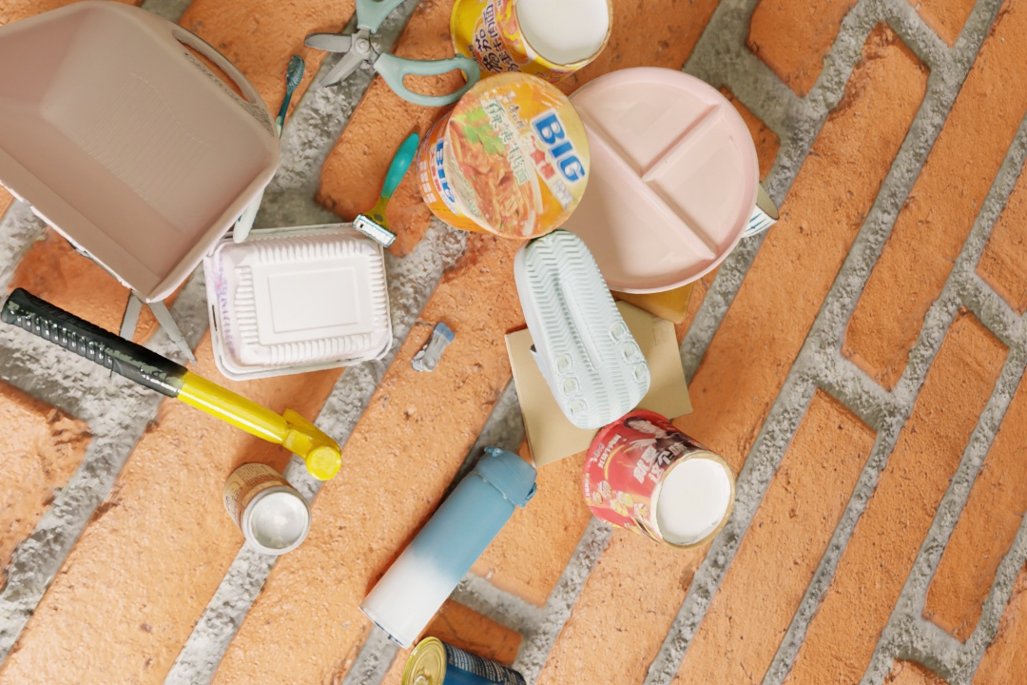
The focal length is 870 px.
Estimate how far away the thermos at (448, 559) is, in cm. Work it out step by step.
Opposite edges: (521, 458), (383, 630)
Physical size across the line of sight ≈ 22.1 cm
Size in the image = √((521 − 383)² + (630 − 458)²) = 221 px
Distance = focal length × physical size ÷ size in the image = 870 × 22.1 ÷ 221 = 87.0 cm
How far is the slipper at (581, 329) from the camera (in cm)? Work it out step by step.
Opposite edges: (529, 241), (621, 417)
Physical size across the line of sight ≈ 20.4 cm
Size in the image = √((621 − 529)² + (417 − 241)²) = 199 px
Distance = focal length × physical size ÷ size in the image = 870 × 20.4 ÷ 199 = 89.2 cm
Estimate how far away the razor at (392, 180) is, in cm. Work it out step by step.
Opposite edges: (418, 134), (358, 231)
Physical size across the line of sight ≈ 10.9 cm
Size in the image = √((418 − 358)² + (231 − 134)²) = 114 px
Distance = focal length × physical size ÷ size in the image = 870 × 10.9 ÷ 114 = 83.2 cm
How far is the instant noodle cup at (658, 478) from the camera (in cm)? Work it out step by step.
Opposite edges: (586, 454), (731, 508)
Physical size across the line of sight ≈ 16.6 cm
Size in the image = √((731 − 586)² + (508 − 454)²) = 155 px
Distance = focal length × physical size ÷ size in the image = 870 × 16.6 ÷ 155 = 93.2 cm
